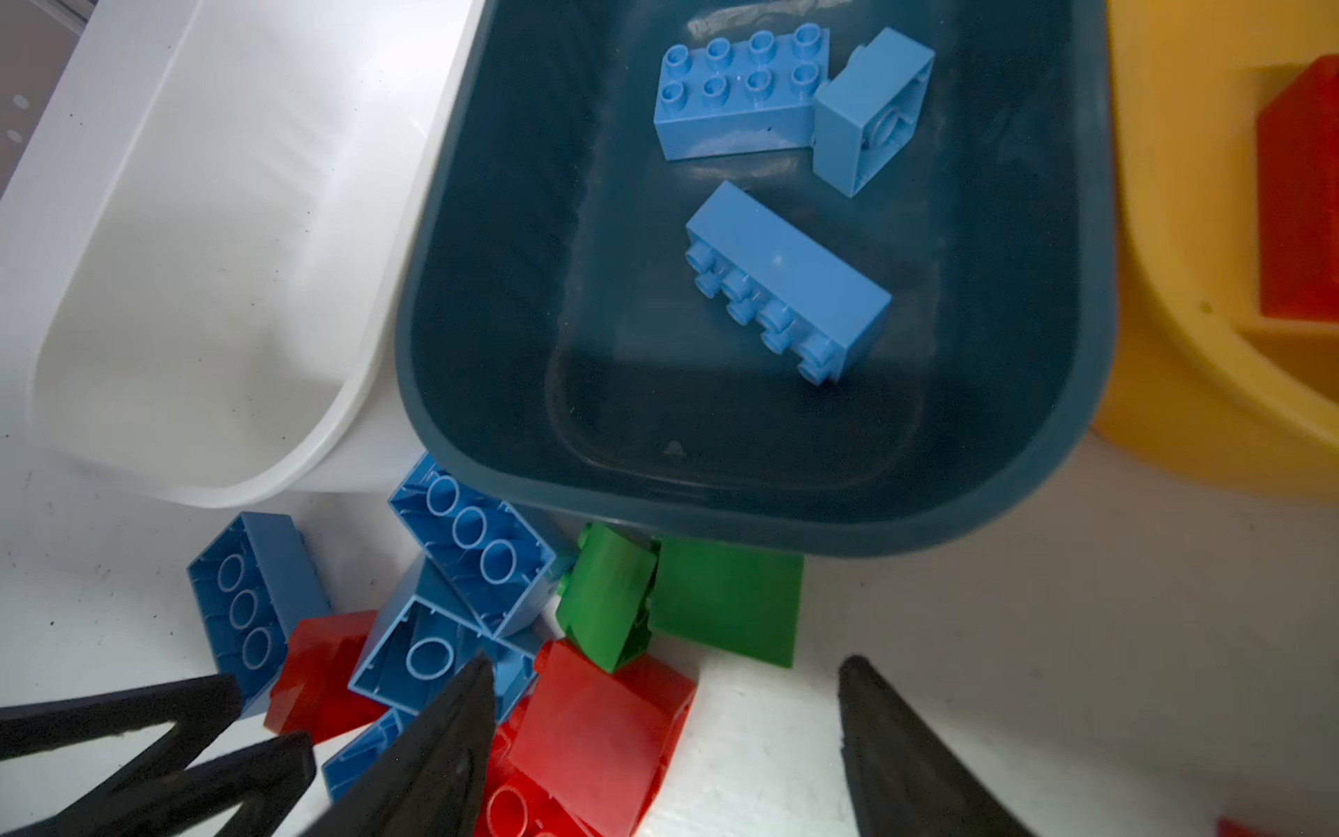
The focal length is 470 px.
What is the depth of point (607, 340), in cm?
18.2
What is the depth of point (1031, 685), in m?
0.127
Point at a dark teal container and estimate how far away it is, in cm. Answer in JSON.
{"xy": [593, 393], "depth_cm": 17.8}
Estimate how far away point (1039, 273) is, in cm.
10.2
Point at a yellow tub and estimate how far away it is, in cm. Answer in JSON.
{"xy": [1220, 405], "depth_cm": 8.6}
